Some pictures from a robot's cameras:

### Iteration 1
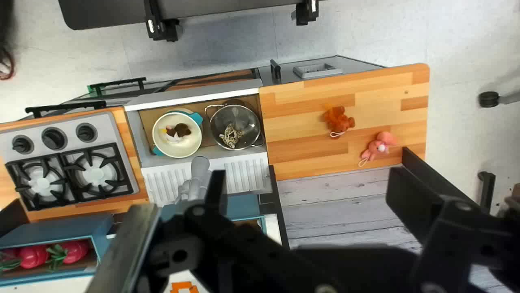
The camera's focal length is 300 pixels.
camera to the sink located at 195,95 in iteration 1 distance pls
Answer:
Maybe 72.2cm.

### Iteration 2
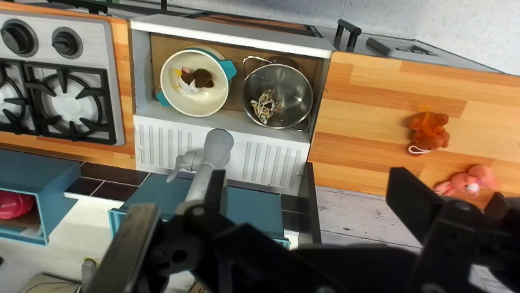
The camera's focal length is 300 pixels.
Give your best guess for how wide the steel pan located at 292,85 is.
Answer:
I'd say 12.5cm.
